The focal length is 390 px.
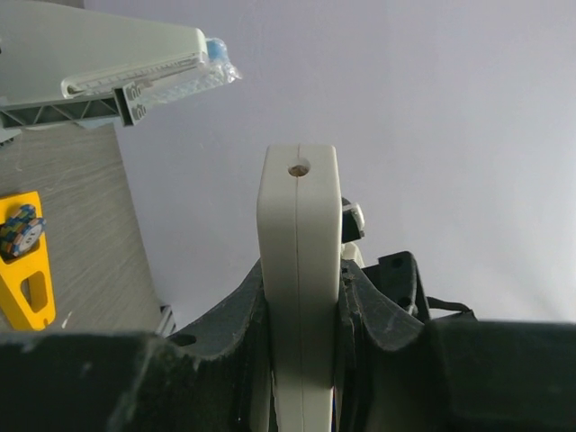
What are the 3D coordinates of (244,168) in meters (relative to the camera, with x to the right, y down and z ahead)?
(-0.081, -0.089, 0.744)

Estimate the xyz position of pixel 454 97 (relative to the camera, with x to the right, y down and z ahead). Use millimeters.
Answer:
(327, -231, 735)

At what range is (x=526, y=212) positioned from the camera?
31.55 inches

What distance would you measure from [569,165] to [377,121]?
43.7cm

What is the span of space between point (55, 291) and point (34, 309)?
0.05m

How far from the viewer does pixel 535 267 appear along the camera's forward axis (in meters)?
0.83

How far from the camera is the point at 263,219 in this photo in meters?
0.09

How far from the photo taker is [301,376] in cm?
11.9

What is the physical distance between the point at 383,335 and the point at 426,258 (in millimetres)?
792

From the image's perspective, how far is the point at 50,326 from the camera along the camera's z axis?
0.41 m

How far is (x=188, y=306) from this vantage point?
80.3cm

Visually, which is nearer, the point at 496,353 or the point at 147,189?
the point at 496,353

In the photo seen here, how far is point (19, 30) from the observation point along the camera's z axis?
0.38 m

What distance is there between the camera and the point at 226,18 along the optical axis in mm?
682

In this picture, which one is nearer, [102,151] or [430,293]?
[102,151]

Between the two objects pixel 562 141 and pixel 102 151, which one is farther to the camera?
pixel 562 141

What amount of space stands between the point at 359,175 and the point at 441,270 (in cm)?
28.3

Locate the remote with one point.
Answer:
[298, 243]
